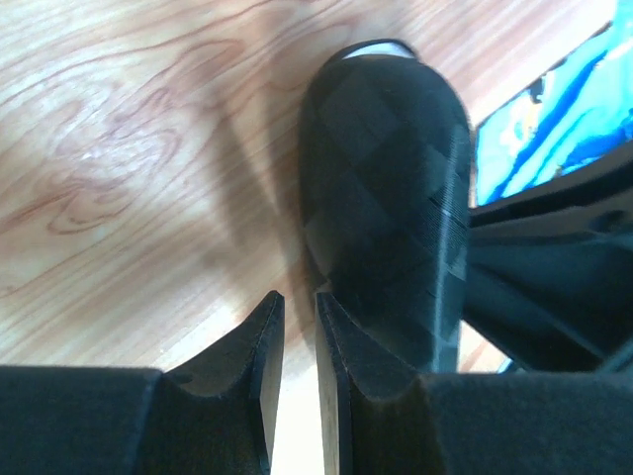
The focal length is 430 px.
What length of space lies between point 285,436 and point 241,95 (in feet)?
0.56

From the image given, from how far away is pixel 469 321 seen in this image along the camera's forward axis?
0.16 m

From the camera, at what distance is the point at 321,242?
0.15 metres

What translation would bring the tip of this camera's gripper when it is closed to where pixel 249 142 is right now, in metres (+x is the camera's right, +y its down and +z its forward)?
(-0.018, -0.054, 0.005)

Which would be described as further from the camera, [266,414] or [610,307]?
[610,307]

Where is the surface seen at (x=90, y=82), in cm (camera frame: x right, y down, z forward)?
(-6.1, -4.2, 11.3)

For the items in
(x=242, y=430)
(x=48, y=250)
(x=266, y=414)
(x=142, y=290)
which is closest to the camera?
(x=242, y=430)

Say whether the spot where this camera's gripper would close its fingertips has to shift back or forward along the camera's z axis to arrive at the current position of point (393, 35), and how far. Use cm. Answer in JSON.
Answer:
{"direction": "forward", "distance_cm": 3.9}

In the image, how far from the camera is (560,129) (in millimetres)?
335

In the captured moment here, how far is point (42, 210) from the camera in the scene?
0.11 metres

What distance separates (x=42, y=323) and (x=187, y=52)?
0.09m

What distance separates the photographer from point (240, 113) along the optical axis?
14.7cm

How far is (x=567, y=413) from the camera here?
32 mm

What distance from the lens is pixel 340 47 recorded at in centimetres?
16.9

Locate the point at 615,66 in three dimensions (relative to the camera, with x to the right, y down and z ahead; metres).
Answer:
(0.251, -0.143, 0.366)

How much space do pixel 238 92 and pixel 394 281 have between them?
81mm

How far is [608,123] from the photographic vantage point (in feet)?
1.23

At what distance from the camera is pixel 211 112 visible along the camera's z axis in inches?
5.49

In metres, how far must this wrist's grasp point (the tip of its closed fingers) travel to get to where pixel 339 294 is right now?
0.01

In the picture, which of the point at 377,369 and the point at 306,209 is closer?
the point at 377,369

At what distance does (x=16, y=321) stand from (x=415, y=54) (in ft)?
0.62

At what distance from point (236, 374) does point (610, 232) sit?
0.11m

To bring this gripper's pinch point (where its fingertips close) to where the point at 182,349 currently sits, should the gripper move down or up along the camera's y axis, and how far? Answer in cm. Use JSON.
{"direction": "down", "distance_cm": 2.2}

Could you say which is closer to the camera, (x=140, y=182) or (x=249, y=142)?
(x=140, y=182)

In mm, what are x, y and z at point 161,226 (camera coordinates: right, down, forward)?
(-51, -4, 139)

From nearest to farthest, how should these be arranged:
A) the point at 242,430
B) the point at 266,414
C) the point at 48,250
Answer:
the point at 242,430 → the point at 266,414 → the point at 48,250
